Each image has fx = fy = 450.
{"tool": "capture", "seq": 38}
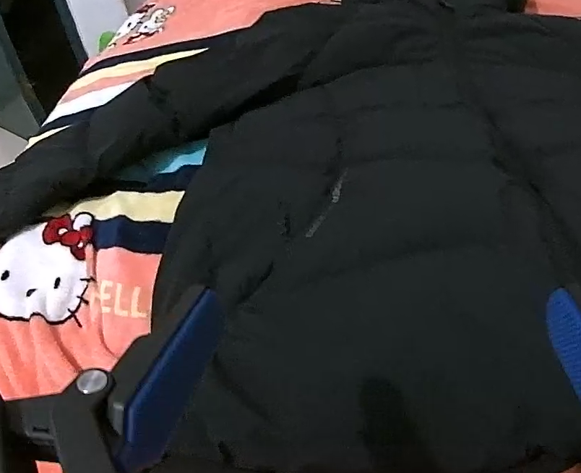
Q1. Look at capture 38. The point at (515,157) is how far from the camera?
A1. approximately 302mm

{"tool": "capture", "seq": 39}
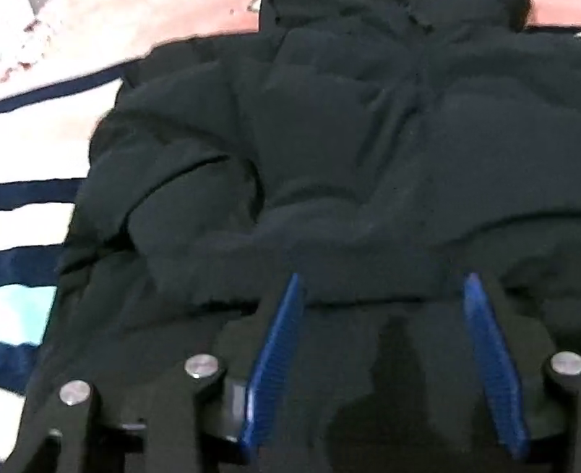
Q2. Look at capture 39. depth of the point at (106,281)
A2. approximately 238mm

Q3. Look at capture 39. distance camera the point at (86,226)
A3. approximately 251mm

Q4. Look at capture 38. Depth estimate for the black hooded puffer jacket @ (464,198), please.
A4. approximately 255mm

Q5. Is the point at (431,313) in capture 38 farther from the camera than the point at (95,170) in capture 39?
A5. no

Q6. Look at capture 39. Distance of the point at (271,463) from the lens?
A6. approximately 152mm

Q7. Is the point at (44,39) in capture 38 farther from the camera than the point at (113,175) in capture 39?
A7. yes

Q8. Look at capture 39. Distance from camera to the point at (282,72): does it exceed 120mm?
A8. yes

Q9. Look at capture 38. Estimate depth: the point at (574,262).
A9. approximately 203mm

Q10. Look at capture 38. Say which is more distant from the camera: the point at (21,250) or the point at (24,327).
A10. the point at (21,250)

